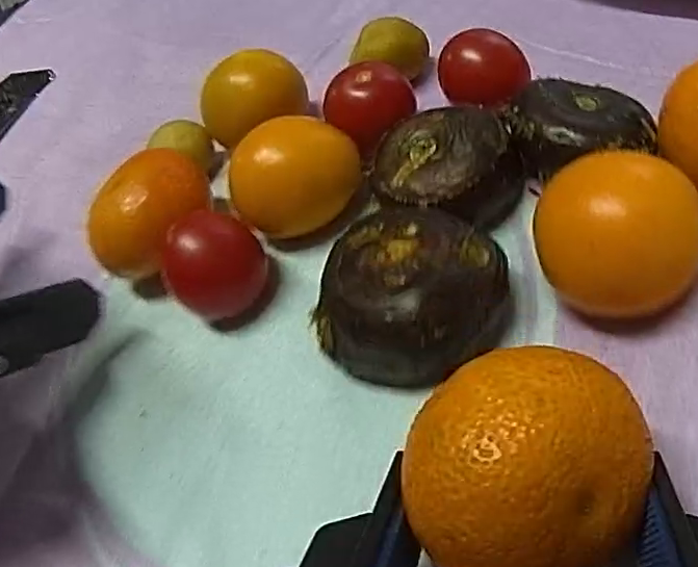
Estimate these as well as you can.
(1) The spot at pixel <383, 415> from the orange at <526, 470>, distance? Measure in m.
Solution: 0.063
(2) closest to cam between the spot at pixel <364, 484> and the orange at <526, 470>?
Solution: orange at <526, 470>
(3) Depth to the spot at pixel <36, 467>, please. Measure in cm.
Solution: 17.7
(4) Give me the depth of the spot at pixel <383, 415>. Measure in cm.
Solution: 14.8
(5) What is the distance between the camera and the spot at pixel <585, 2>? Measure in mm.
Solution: 226
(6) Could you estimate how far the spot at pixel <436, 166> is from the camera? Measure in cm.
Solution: 16.6
